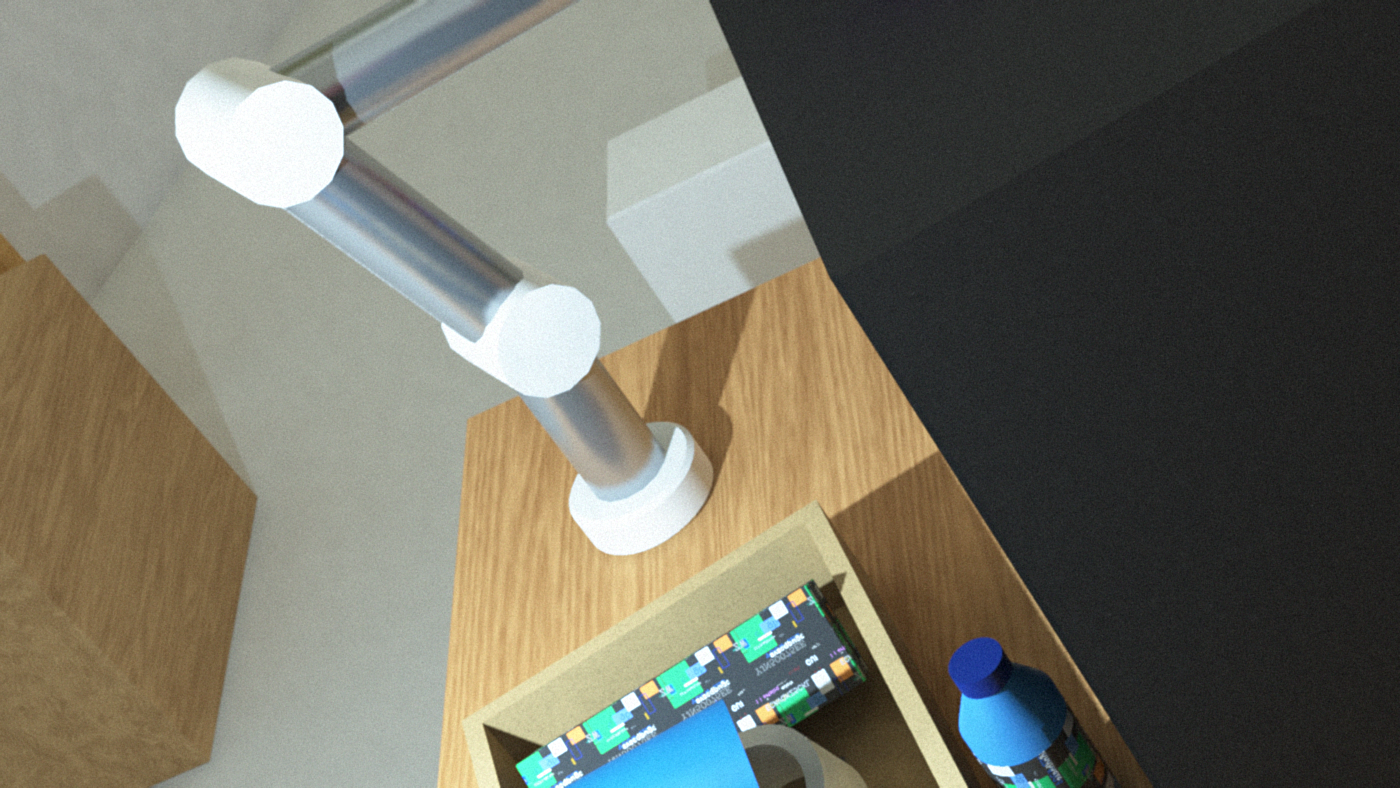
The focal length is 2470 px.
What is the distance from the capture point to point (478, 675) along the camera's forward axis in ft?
5.540

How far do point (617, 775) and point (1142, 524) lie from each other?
1.238ft

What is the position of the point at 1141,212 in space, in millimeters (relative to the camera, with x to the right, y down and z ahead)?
(173, -71, 971)

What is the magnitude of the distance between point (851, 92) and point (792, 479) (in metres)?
0.638

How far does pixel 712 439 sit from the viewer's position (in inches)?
68.84

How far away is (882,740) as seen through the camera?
1444 millimetres

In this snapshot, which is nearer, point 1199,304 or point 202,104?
point 1199,304

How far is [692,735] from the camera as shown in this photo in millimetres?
1315

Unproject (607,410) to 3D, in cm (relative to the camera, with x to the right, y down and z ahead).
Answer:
(-6.2, 1.1, 165.2)

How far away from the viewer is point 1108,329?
39.30 inches

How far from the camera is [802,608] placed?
56.17 inches

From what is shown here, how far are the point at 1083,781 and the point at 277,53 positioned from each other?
3.398 metres

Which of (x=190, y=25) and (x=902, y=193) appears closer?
(x=902, y=193)

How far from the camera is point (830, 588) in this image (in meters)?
1.537

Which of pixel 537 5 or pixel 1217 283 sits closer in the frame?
pixel 1217 283

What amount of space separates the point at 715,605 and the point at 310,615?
1.654 m

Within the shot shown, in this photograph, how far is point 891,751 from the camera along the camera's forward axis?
4.704 ft
